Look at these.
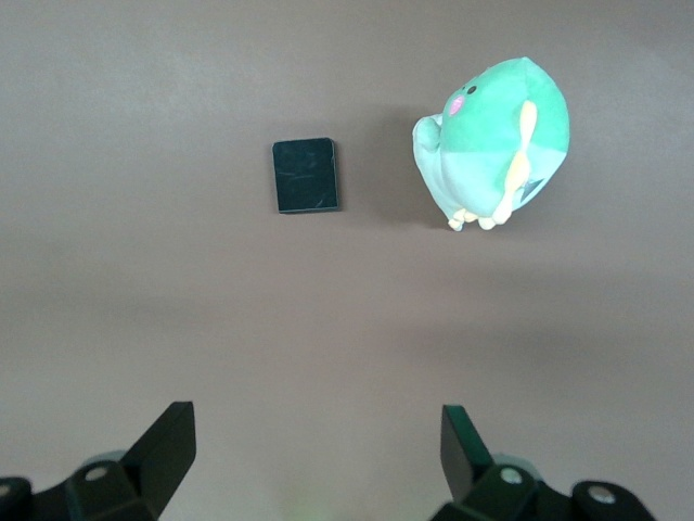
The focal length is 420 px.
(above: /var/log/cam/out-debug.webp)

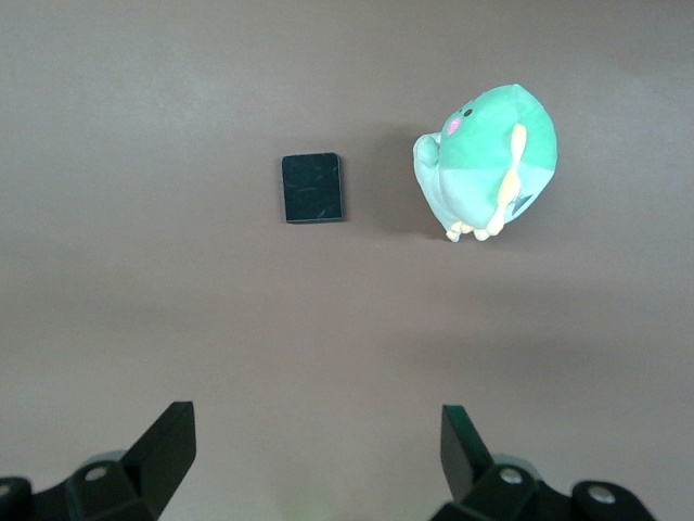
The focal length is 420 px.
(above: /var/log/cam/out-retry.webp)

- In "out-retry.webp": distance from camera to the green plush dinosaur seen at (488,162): 0.354 m
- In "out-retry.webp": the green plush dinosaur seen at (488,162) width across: 0.108 m
